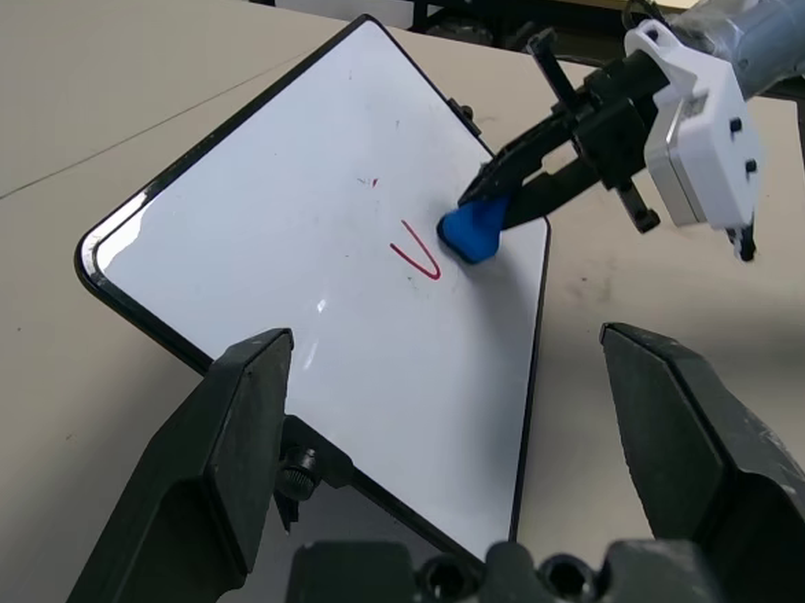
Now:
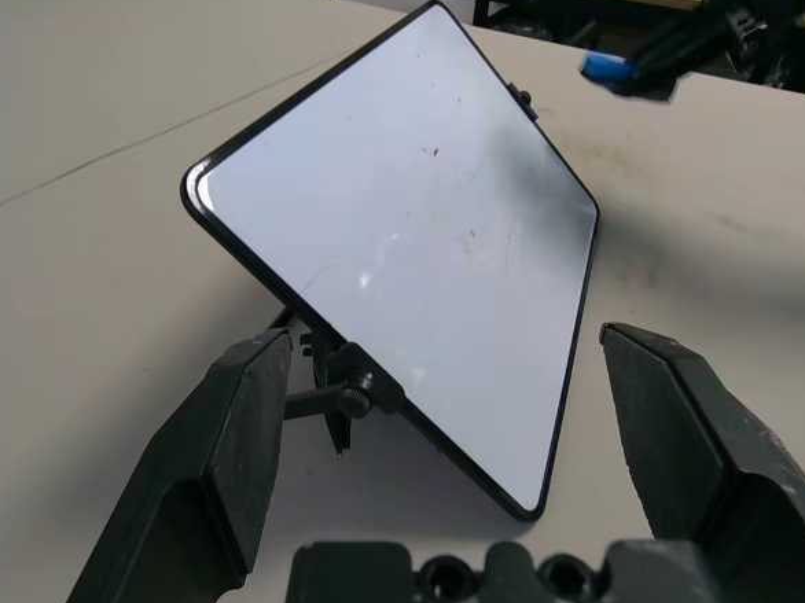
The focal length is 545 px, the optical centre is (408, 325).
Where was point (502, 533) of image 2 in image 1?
hidden
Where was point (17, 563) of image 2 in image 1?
out of view
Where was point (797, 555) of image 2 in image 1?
on the gripper
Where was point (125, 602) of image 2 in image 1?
on the gripper
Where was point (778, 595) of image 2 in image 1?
on the gripper
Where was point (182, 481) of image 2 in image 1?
on the gripper
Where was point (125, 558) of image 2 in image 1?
on the gripper
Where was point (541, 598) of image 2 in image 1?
on the gripper
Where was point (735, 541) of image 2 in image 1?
on the gripper
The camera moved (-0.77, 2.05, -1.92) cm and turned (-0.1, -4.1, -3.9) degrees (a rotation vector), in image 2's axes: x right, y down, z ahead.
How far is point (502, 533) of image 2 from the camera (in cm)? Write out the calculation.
Same point in image 1: hidden, so can't triangulate
Estimated depth ≈ 23.7 cm
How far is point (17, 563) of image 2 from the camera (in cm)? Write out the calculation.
Same point in image 1: out of view, so can't triangulate
Estimated depth ≈ 20.9 cm
